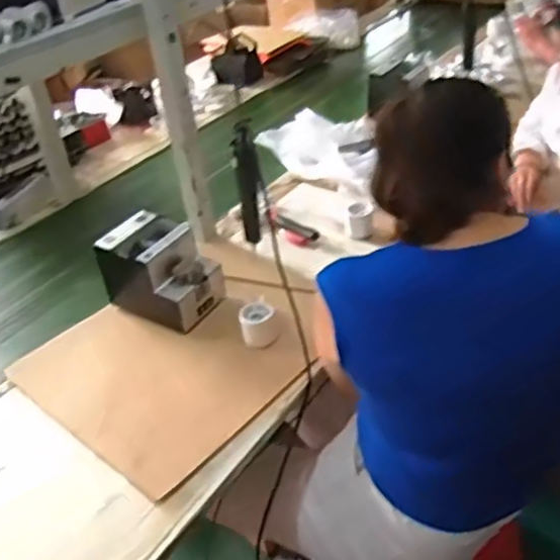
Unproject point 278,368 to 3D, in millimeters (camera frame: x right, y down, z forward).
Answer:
(-2, 144, 1073)

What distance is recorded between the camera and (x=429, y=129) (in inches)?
33.07

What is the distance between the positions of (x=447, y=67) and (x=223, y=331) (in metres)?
1.31

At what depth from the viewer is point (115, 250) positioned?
45.55 inches

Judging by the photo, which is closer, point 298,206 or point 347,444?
point 347,444

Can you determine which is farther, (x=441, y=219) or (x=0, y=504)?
(x=0, y=504)

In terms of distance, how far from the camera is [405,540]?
966 millimetres

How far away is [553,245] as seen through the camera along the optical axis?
87.9 centimetres

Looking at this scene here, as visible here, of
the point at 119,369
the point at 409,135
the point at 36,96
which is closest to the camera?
the point at 409,135

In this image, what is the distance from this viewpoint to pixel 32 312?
4.892ft

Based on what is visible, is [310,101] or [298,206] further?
[310,101]

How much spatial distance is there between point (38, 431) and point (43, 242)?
1.923 ft

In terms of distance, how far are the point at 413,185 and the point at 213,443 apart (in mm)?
475

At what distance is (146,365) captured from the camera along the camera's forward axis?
1125 mm

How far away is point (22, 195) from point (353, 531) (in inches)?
44.32

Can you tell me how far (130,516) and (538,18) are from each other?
2.10 m

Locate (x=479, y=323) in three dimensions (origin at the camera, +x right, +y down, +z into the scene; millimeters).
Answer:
(286, 63, 927)

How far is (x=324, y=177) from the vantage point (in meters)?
1.57

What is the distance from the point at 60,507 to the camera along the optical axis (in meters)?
0.93

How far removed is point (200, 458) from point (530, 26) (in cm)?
184.3

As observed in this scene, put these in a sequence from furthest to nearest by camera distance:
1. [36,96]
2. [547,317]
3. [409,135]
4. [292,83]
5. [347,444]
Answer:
[292,83] > [36,96] > [347,444] > [547,317] > [409,135]

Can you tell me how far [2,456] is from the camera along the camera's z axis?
1.00 metres

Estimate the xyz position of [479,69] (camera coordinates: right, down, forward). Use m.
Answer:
(0.626, -0.661, 1.998)
